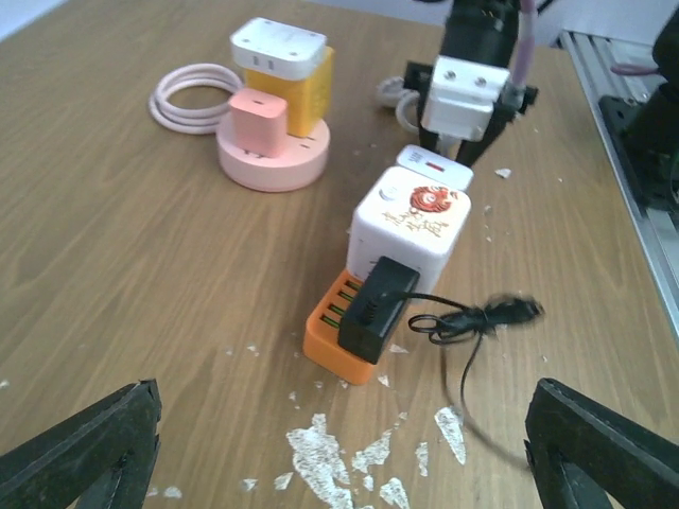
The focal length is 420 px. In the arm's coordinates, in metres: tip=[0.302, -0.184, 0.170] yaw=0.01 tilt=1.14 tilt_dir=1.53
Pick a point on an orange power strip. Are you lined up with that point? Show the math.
Orange power strip: at (321, 349)
Going straight down, the gripper lands: below the image
Error right in the image ≈ 0.002 m
Error up in the image ≈ 0.085 m
Image right, in the arm's axes = (cos(yaw), sin(yaw)) = (cos(0.01), sin(0.01)) = (1.000, 0.010)
Image up, in the arm's axes = (-sin(yaw), cos(yaw)) = (-0.010, 1.000)
Move = error right × image right + error up × image up = 0.002 × (1.000, 0.010) + 0.085 × (-0.010, 1.000) = (0.001, 0.085) m
New position = tip + move = (0.302, -0.184) + (0.001, 0.085) = (0.303, -0.099) m
Distance to move = √(0.001² + 0.085²) = 0.085 m
Lined up (within 0.02 m)? 0.085 ≥ 0.02, so no
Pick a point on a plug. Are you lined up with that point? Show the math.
Plug: at (368, 322)
Going straight down, the gripper lands: below the image
Error right in the image ≈ 0.023 m
Error up in the image ≈ 0.077 m
Image right, in the arm's axes = (cos(yaw), sin(yaw)) = (cos(0.01), sin(0.01)) = (1.000, 0.010)
Image up, in the arm's axes = (-sin(yaw), cos(yaw)) = (-0.010, 1.000)
Move = error right × image right + error up × image up = 0.023 × (1.000, 0.010) + 0.077 × (-0.010, 1.000) = (0.022, 0.077) m
New position = tip + move = (0.302, -0.184) + (0.022, 0.077) = (0.324, -0.107) m
Distance to move = √(0.022² + 0.077²) = 0.080 m
Lined up (within 0.02 m)? 0.080 ≥ 0.02, so no
